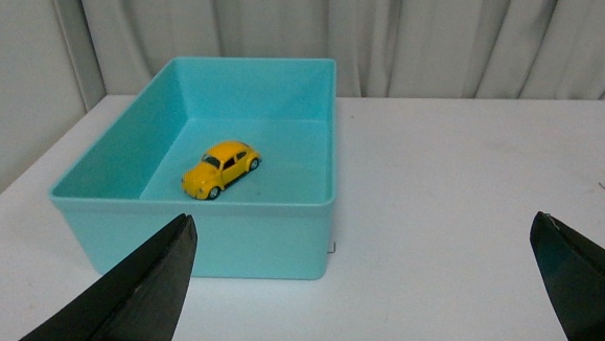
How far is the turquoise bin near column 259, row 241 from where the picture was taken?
around 35.4 centimeters
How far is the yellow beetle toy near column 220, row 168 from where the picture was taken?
around 47.4 centimeters
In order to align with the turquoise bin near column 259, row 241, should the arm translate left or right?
left
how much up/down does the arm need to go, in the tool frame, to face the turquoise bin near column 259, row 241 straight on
down: 19.0 centimeters
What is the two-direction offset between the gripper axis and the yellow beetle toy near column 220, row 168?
left: 12.0 centimeters / down: 20.7 centimeters
